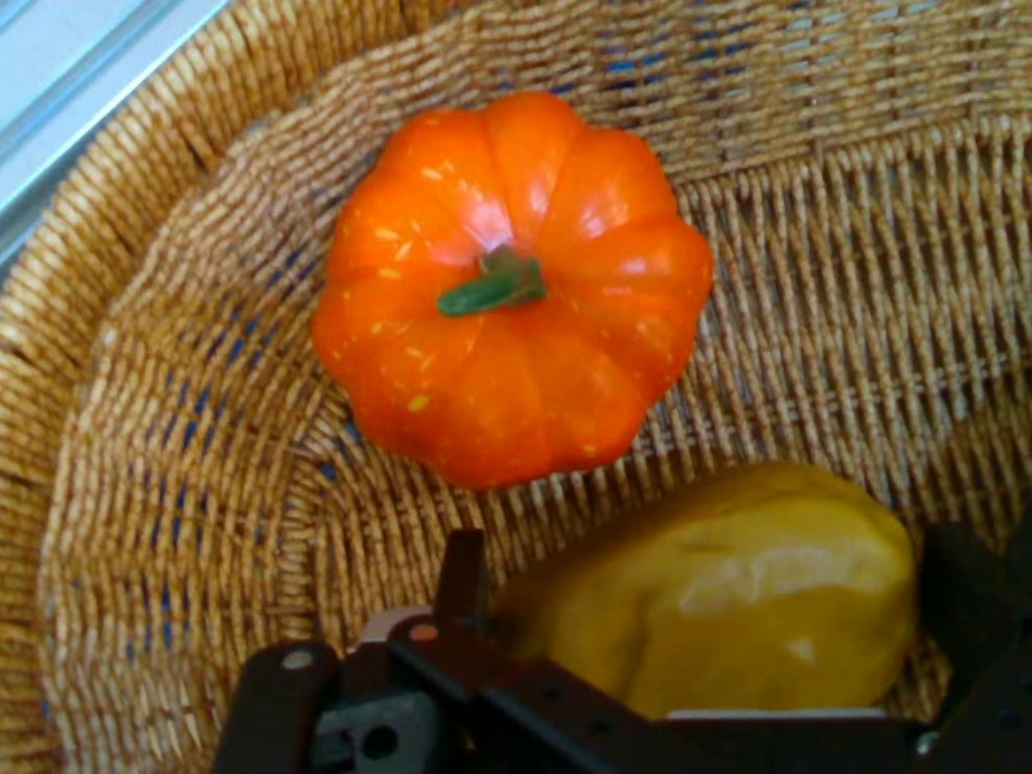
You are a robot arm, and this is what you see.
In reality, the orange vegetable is 7 cm wide.
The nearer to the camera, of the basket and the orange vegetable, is the orange vegetable.
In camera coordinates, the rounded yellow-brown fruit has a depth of 17 cm.
